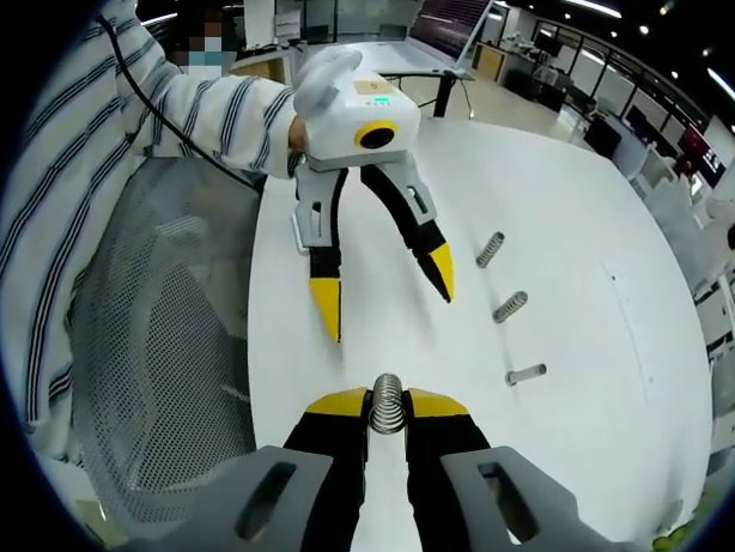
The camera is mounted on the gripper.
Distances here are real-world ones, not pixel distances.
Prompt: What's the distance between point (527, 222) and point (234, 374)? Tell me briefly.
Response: My estimate is 47.3cm.

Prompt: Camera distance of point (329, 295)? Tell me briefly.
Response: About 18.3cm from the camera.

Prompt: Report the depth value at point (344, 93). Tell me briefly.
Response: About 11.8cm from the camera.

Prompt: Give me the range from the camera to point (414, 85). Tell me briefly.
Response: Depth: 247.2cm.

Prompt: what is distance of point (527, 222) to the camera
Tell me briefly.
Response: Roughly 35.0cm from the viewpoint.

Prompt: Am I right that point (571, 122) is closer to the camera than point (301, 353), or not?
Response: Nope.

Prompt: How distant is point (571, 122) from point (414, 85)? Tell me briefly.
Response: Looks like 304.1cm.

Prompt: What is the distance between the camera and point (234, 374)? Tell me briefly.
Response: Depth: 24.8cm.

